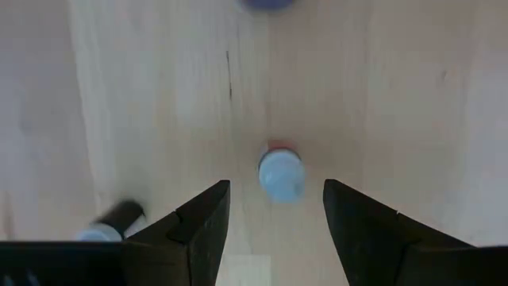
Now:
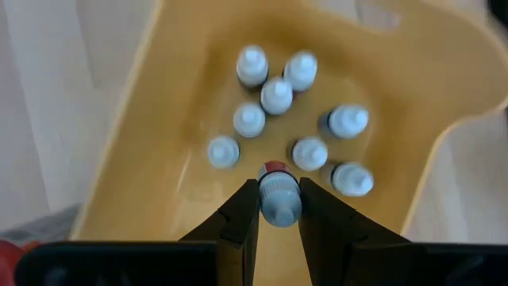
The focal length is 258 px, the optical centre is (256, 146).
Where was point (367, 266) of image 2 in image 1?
on the gripper
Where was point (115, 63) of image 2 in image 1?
out of view
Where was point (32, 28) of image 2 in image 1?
out of view
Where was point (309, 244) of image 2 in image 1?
on the gripper
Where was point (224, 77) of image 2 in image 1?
out of view
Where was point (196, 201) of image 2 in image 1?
out of view
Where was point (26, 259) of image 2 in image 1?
on the gripper
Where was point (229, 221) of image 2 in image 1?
on the gripper
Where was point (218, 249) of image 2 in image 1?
on the gripper
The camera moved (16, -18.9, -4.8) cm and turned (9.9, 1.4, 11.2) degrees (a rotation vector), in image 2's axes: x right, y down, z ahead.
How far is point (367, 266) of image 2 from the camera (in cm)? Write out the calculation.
In image 1: it moves with the camera, so can't triangulate
Depth: about 5.0 cm
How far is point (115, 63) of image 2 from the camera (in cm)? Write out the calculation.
In image 1: out of view, so can't triangulate
Depth: about 18.0 cm
